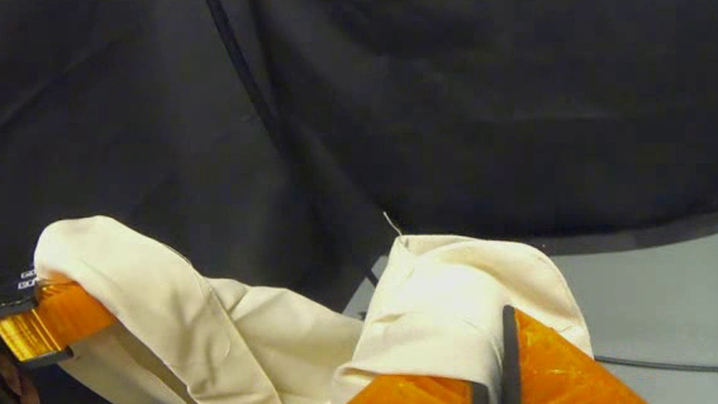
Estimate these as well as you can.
The segment joining the grey floor at pixel (697, 298) and the surface at (547, 67) has a length of 876 millimetres.
Comparing the surface at (361, 239) with the grey floor at pixel (697, 298), the nearer to the camera is the grey floor at pixel (697, 298).
The direct distance between the surface at (361, 239) and the surface at (617, 293) works out to 874 millimetres.
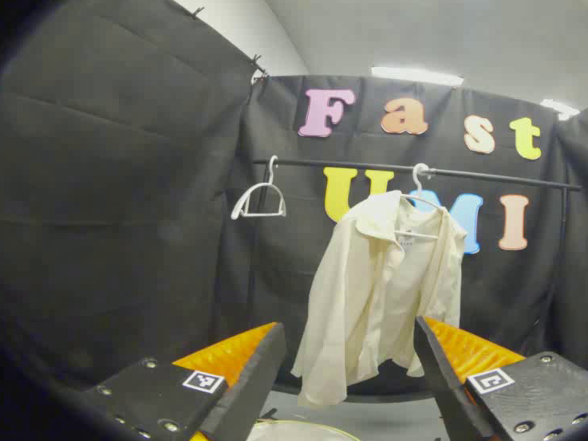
The segment joining the black rail at pixel (476, 175) and the cream shirt at pixel (381, 290) has a length of 419 millimetres.
Comparing the black rail at pixel (476, 175) with the surface at (314, 271), the nearer to the camera is the black rail at pixel (476, 175).
The direct distance between the surface at (396, 19) and the surface at (523, 113) works out to 1413 millimetres.
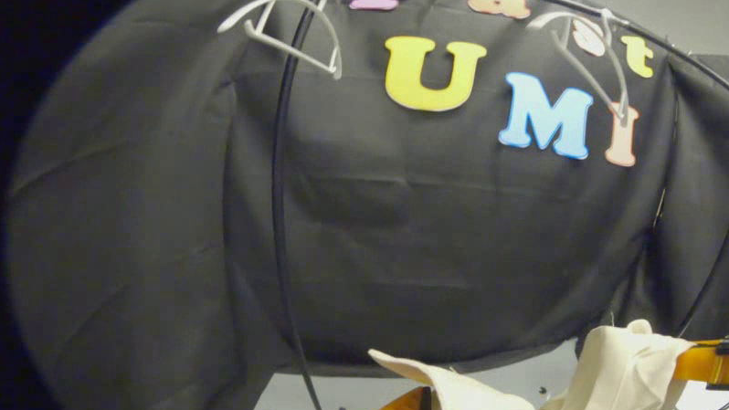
The segment joining the surface at (213, 345) and the surface at (216, 400) has a length of 251 millimetres.
The direct distance between the surface at (619, 92) and the surface at (311, 284) works out to 1549 millimetres.
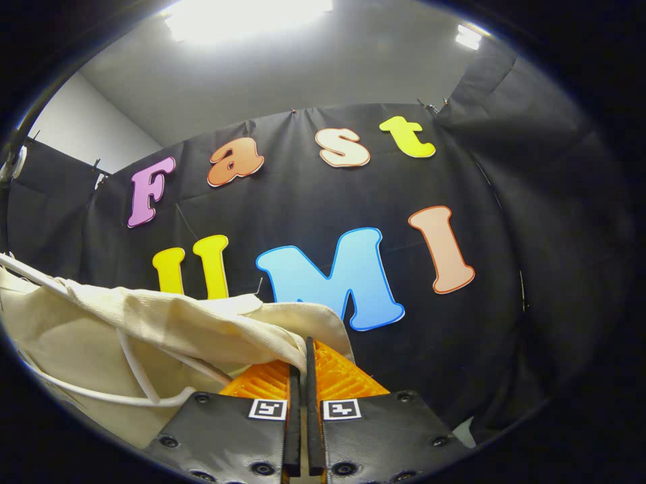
The segment joining the surface at (181, 234) and the surface at (186, 143) has a length of 545 millimetres.
The direct distance between the surface at (145, 173) and the surface at (431, 240) works out to 1256 millimetres.
